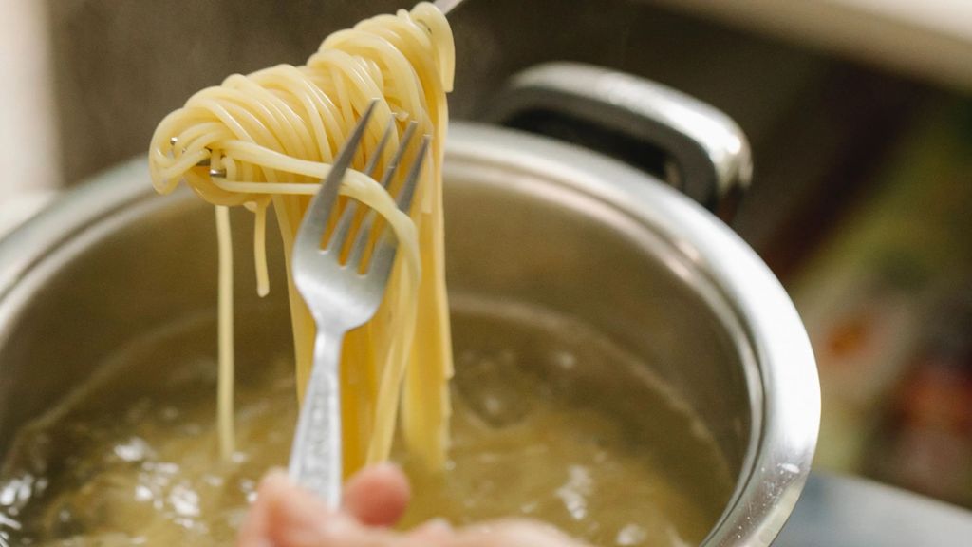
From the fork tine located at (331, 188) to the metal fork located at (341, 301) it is 3.8 cm.
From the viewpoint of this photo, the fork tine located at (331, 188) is 52.6 cm away.
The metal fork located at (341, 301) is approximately 2.6 cm in width.
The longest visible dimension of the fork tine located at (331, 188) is 5.3 cm.
